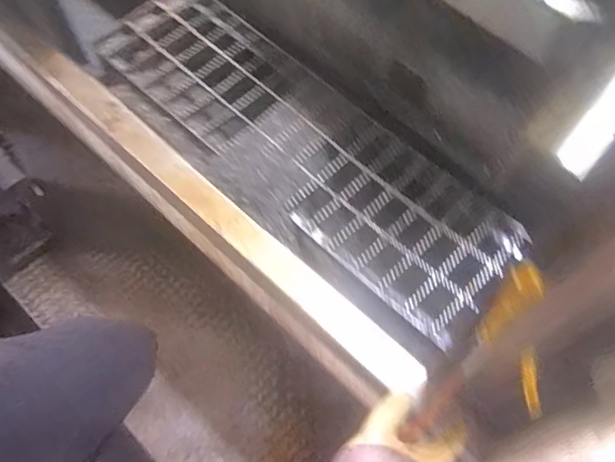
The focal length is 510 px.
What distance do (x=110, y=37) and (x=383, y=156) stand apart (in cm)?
72.9

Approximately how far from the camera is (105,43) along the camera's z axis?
1335 millimetres

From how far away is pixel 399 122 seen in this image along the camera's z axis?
115.8 cm

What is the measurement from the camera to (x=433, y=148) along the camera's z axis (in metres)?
1.129

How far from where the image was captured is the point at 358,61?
3.931 ft

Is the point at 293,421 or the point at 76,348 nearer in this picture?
the point at 76,348

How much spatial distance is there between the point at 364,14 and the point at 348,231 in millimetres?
483

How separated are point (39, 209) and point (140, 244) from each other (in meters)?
0.264

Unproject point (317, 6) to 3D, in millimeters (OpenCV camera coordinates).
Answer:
(27, -517, 1271)

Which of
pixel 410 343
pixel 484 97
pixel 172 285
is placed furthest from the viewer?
pixel 172 285

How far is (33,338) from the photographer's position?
25.40 inches

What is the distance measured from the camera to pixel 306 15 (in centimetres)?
128.6

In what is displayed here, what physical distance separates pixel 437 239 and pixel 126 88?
89.1cm

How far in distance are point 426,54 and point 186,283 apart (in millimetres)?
794

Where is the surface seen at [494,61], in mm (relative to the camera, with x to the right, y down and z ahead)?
(370, -332, 1041)

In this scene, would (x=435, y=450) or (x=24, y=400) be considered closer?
(x=435, y=450)

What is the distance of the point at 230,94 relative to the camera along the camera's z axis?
49.95 inches

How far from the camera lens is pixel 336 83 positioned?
1.231m

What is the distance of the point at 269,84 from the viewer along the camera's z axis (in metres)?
1.270

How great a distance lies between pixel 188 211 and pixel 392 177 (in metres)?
0.449

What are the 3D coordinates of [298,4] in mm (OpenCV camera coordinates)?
(-17, -532, 1301)

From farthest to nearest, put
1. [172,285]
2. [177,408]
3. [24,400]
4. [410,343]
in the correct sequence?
[172,285]
[177,408]
[410,343]
[24,400]

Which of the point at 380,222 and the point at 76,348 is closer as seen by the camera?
the point at 76,348
